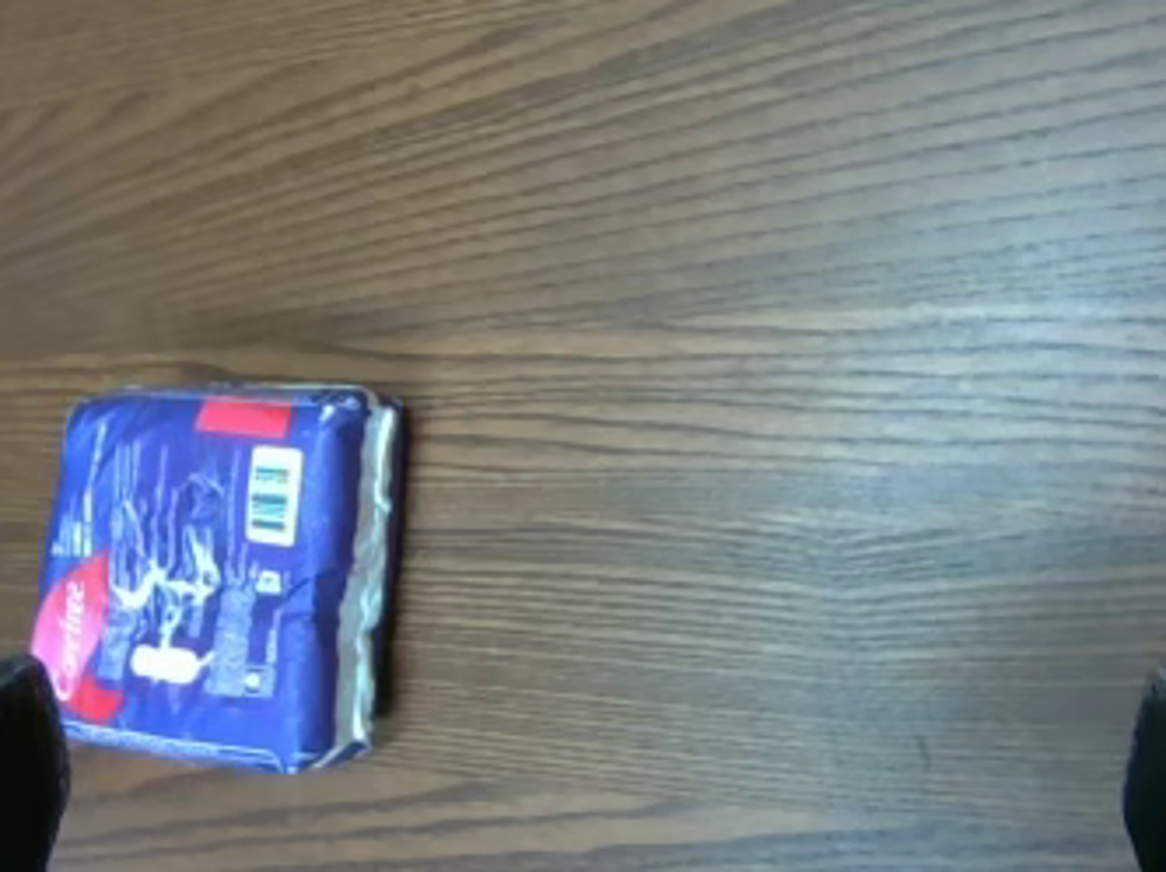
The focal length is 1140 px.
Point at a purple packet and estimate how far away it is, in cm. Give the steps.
Location: (215, 593)
Edge pixels: (193, 759), (234, 387)
Size in pixels = √((234 - 193)² + (759 - 387)²) = 374 px
Physical size ≈ 13.0 cm
Distance from the camera = focal length × physical size / size in pixels = 1140 × 13.0 / 374 = 39.6 cm
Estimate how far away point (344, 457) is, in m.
0.398
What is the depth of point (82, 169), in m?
0.522
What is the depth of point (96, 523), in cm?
42.3
